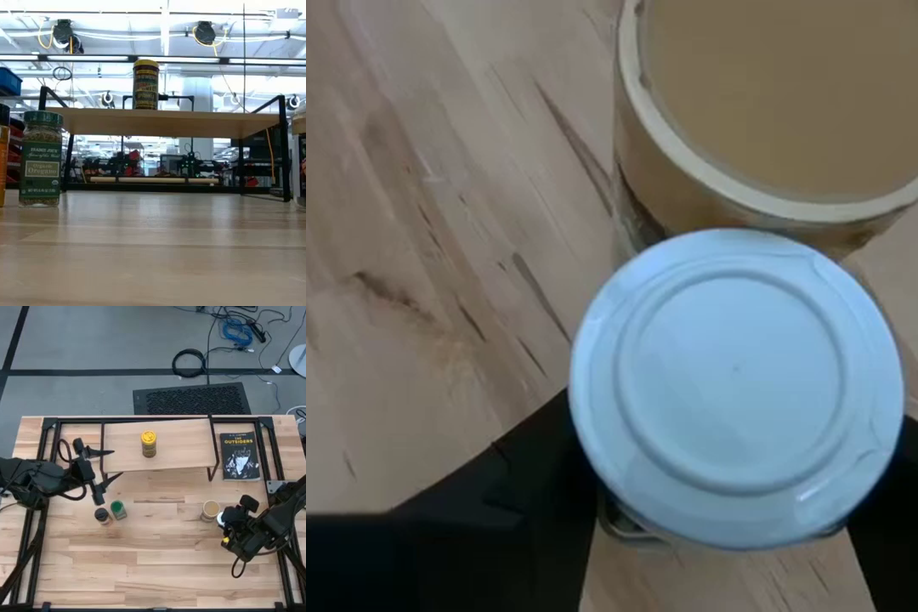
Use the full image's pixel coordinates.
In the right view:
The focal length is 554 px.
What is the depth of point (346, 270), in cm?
18.1
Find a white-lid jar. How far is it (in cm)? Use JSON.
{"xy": [737, 383], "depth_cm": 7.1}
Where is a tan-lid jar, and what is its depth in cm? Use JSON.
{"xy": [792, 103], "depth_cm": 8.7}
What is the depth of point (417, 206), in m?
0.188
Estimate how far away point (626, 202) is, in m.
0.111
